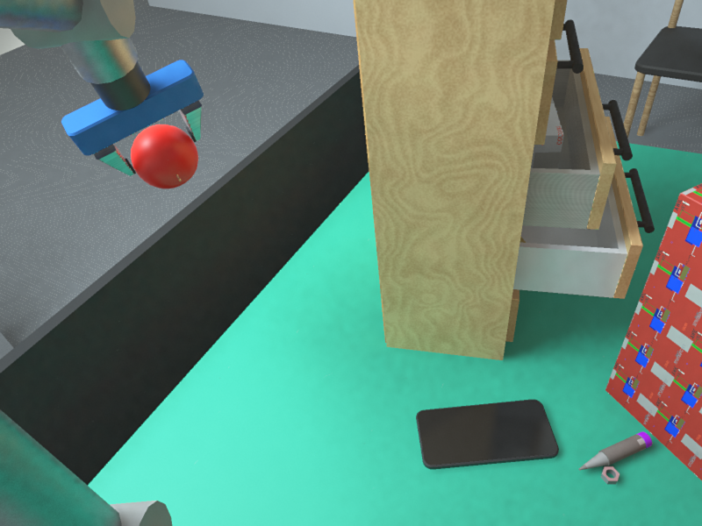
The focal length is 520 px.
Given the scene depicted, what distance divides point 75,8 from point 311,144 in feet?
2.247

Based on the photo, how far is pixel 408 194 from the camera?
57.1 centimetres

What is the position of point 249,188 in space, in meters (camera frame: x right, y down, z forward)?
(-0.183, -0.134, 0.946)

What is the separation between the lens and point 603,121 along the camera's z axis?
57.6 cm

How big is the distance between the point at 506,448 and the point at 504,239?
24.8cm

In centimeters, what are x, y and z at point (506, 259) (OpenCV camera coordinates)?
(17.8, -0.5, 60.1)

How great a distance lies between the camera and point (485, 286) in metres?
0.637

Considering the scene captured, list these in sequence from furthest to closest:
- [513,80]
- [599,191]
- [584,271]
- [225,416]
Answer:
[225,416]
[584,271]
[599,191]
[513,80]

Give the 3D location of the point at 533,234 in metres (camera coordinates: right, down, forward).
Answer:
(0.254, -0.040, 0.729)

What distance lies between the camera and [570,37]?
1.951 ft

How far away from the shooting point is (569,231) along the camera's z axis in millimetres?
727

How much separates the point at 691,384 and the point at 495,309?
0.218 meters

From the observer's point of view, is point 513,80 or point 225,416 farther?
point 225,416

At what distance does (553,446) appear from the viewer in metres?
0.615

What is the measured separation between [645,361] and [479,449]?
21.2 cm

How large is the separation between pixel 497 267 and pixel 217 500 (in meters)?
0.428

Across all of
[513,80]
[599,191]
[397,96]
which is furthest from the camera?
[599,191]

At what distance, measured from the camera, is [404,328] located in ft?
2.376

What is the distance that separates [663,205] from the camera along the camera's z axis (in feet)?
3.054

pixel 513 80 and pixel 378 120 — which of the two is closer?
pixel 513 80

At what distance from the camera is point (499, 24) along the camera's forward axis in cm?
43.5

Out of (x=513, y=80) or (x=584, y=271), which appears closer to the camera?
(x=513, y=80)

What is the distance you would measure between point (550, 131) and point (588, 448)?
373 millimetres
